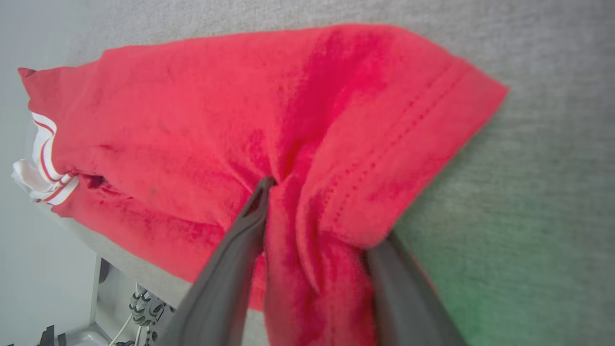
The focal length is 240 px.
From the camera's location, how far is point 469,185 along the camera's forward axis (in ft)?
0.247

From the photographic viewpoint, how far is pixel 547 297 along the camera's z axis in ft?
0.208

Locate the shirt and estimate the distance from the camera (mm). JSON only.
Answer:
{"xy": [151, 241], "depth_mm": 165}

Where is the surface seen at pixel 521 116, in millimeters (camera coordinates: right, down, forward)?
(62, -15, 66)

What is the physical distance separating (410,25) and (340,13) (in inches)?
1.15

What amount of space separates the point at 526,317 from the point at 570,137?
0.054 m

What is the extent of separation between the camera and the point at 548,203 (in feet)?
0.209

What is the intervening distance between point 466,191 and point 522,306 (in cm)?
3.7

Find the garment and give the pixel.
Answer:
(192, 119)

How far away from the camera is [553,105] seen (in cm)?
6.2

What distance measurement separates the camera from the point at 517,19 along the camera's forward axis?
65mm

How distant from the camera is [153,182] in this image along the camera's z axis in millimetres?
160

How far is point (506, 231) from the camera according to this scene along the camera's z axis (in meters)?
0.070

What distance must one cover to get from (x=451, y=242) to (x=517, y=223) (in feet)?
0.063

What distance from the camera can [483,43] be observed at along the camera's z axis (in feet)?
0.231

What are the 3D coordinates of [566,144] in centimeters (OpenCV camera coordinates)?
(7.0, -0.7, 6.1)
